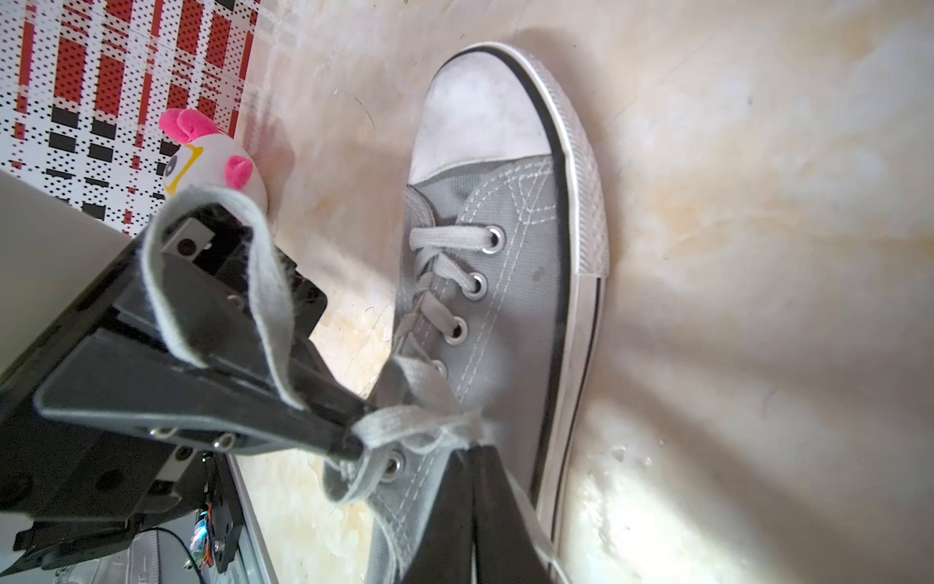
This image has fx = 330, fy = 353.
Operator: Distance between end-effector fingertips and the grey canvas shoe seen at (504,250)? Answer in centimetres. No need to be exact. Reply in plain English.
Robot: The distance separating the grey canvas shoe seen at (504,250) from the fingertips is 7 cm.
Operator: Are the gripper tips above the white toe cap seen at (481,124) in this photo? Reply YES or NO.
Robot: NO.
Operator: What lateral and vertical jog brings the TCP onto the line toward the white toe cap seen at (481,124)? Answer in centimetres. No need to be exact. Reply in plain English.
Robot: The end effector points straight at the white toe cap seen at (481,124) after shifting 0 cm right and 8 cm up.
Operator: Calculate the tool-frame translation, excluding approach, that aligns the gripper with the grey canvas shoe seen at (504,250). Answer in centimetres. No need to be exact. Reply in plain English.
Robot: Aligning the claw with the grey canvas shoe seen at (504,250) in the tool frame takes 1 cm right and 5 cm up.
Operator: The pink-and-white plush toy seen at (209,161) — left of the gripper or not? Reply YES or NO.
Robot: YES
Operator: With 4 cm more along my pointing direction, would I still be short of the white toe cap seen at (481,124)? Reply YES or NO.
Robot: YES
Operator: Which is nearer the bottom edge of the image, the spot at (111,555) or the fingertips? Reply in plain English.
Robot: The spot at (111,555) is closer to the bottom edge than the fingertips.
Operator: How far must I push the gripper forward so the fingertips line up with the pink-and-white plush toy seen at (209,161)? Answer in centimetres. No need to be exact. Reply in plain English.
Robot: Depth-wise, along the approach, the pink-and-white plush toy seen at (209,161) lies in front of the fingers by 27 cm.
